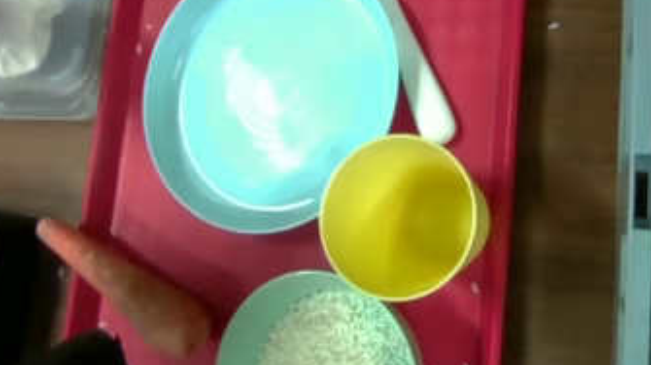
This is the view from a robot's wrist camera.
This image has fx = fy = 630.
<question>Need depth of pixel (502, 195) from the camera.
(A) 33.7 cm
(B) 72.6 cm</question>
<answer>(A)</answer>
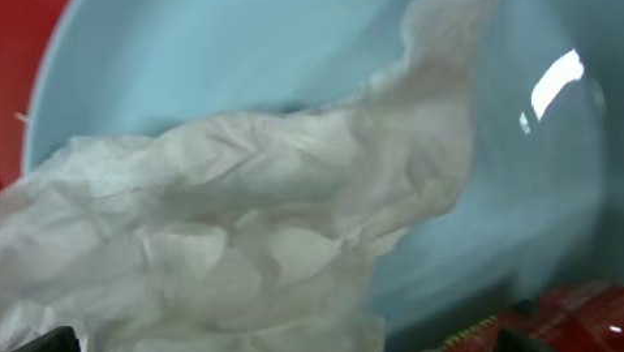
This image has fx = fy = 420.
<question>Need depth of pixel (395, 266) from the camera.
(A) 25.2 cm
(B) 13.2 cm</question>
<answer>(B)</answer>
